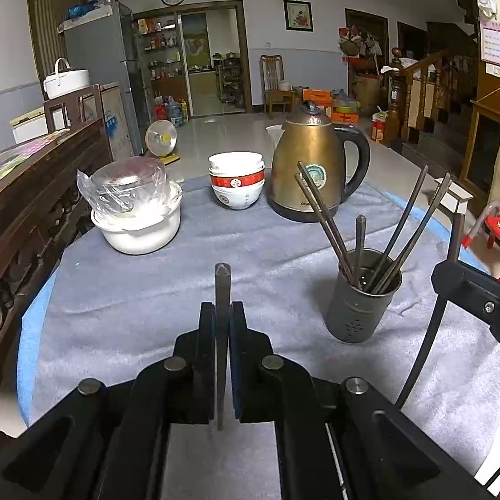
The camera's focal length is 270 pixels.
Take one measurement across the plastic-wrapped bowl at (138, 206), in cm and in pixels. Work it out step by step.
True size ≈ 18.2 cm
Edges: (121, 160), (148, 253)
Size in the image = √((148 - 121)² + (253 - 160)²) = 97 px
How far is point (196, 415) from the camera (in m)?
0.07
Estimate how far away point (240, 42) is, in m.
3.62
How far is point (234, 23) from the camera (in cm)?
360.5
